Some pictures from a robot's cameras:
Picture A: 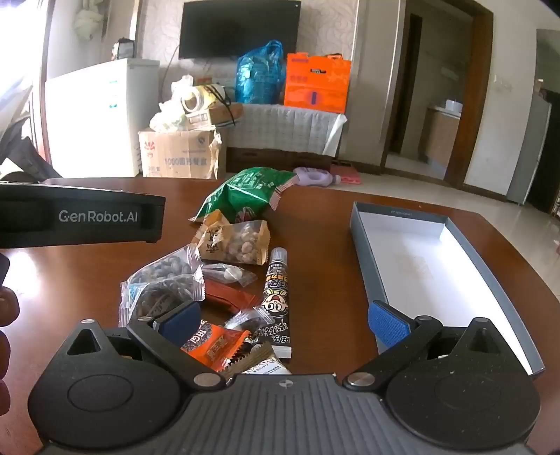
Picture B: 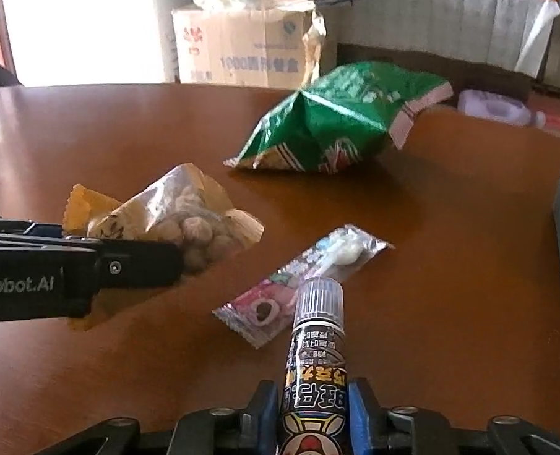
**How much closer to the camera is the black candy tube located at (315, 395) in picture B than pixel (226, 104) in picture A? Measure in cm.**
123.0 cm

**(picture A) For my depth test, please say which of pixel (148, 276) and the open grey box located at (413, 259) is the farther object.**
the open grey box located at (413, 259)

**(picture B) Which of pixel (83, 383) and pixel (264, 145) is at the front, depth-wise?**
pixel (83, 383)

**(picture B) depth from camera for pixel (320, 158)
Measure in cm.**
about 32.6 cm

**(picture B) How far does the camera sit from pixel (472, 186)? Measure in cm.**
about 32.6 cm

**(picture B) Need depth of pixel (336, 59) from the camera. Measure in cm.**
about 167.9 cm

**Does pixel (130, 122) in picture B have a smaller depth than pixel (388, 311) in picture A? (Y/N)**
N

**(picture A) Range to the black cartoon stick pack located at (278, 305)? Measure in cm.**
about 24.3 cm

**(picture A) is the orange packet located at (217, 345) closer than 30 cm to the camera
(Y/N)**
Y

